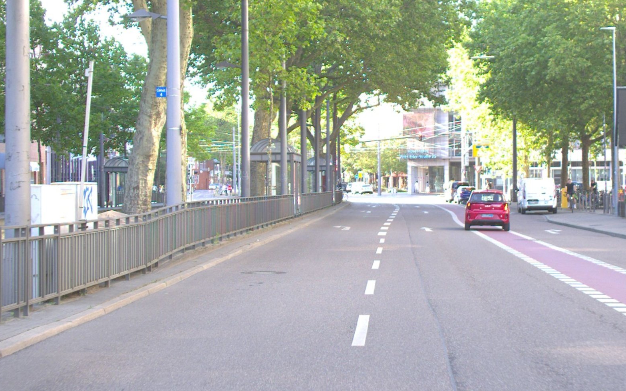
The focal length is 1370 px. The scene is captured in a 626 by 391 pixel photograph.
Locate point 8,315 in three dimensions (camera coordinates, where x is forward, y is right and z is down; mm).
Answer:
(13752, -3048, 1196)

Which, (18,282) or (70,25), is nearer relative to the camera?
(18,282)

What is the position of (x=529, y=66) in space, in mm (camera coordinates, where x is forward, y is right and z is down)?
(79058, 12516, -7411)

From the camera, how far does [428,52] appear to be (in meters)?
63.0

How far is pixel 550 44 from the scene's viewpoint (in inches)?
3032

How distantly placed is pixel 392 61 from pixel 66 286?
4496cm

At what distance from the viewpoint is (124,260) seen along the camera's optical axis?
19.4 meters

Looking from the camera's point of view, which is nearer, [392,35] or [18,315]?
[18,315]

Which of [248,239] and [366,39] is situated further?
[366,39]

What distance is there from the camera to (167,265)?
23.1 m

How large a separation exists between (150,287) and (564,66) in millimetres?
60464

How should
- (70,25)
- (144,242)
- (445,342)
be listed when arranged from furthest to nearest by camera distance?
(70,25)
(144,242)
(445,342)

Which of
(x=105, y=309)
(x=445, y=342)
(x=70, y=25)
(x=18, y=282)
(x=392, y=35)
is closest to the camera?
(x=445, y=342)

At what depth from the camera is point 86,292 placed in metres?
17.8

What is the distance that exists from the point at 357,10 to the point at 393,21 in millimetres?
6460

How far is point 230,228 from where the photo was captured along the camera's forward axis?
31341 mm

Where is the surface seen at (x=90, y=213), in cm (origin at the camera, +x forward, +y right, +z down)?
(1772, -287, 23)

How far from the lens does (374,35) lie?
57475mm

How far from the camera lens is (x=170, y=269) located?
74.1ft

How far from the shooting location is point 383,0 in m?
56.1

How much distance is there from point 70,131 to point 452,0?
74.6ft

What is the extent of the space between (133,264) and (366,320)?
19.8 feet

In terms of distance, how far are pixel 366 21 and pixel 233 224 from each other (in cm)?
2509
